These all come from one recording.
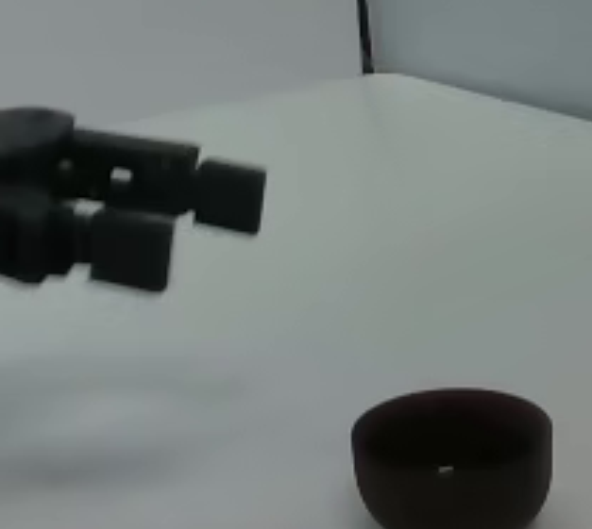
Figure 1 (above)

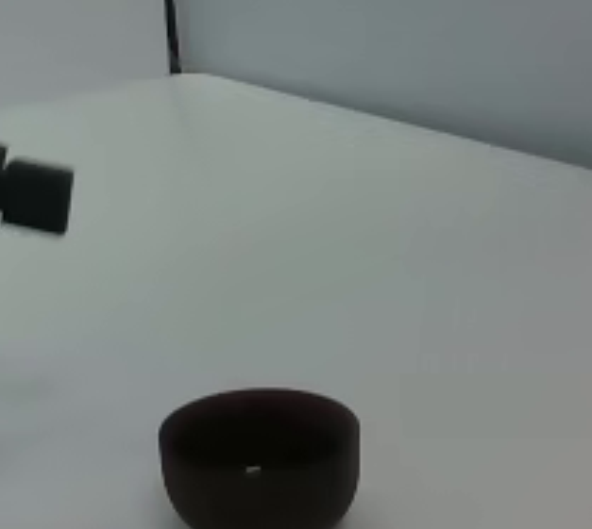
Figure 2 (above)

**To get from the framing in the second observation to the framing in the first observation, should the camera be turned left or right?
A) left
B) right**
A

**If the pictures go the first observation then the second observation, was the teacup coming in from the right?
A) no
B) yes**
B

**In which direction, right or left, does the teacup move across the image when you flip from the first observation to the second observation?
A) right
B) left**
B

